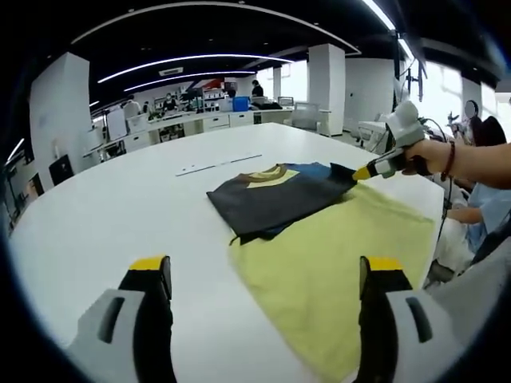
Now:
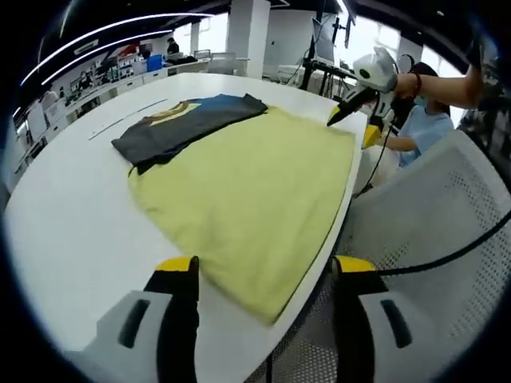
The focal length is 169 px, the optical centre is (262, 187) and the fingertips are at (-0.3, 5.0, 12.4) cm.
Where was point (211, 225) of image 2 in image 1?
[309, 312]
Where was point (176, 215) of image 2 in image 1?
[278, 297]
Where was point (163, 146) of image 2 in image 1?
[266, 221]
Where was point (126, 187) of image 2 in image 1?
[228, 257]
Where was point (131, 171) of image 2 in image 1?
[233, 240]
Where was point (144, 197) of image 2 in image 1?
[246, 271]
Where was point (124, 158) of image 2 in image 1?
[223, 219]
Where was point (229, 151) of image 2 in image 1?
[329, 239]
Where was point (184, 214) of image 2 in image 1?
[285, 298]
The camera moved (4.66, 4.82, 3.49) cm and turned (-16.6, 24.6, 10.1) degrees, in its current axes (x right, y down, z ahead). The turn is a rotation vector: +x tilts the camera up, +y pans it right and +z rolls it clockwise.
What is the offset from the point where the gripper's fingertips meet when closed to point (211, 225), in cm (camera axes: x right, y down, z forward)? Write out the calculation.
Match in image 1: (309, 312)
Lens distortion: too large to triangulate
Depth ≈ 15.2 cm
Right of the camera ≈ -4.8 cm
Down from the camera ≈ 3.6 cm
From the fingertips = (right, down, depth) − fingertips = (-4.8, 3.6, 15.2) − (-0.3, 5.0, 12.4) = (-4.5, -1.4, 2.8) cm
Between the fingers? no
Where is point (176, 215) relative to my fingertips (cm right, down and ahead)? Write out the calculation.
Match in image 1: (278, 297)
Lens distortion: too large to triangulate
Depth ≈ 15.4 cm
Right of the camera ≈ -8.8 cm
Down from the camera ≈ 2.8 cm
From the fingertips = (right, down, depth) − fingertips = (-8.8, 2.8, 15.4) − (-0.3, 5.0, 12.4) = (-8.5, -2.2, 3.0) cm
Between the fingers? no
